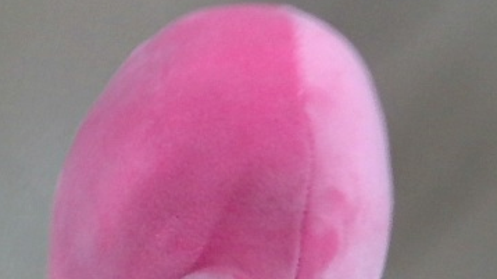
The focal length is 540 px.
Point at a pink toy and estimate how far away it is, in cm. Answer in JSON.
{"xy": [225, 174], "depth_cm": 16.1}
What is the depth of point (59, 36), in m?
0.45
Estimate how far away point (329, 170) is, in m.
0.17
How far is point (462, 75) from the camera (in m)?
0.46
